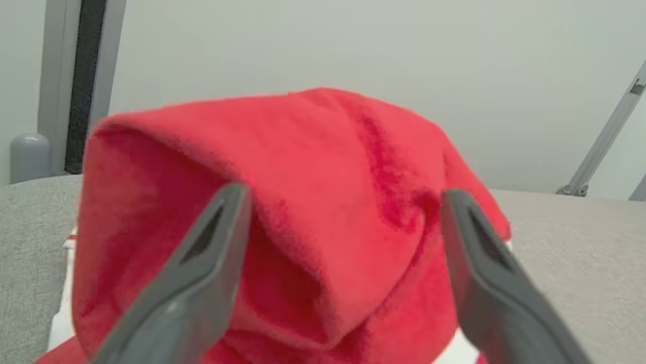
1. Does point (232, 20) lie beyond 85 centimeters of the camera?
nope
2. What's the depth to point (391, 74)? Tell me briefly.
74.6 centimeters from the camera.
3. Please identify which of point (615, 96) and point (190, 345) is nearest the camera. Tell me briefly.
Point (190, 345) is closer.
4. Is point (537, 185) farther from the camera than point (233, 208)?
yep
5. how far away is point (268, 154) from the camera in this shot
Tell me briefly.
12.7 centimeters, roughly.
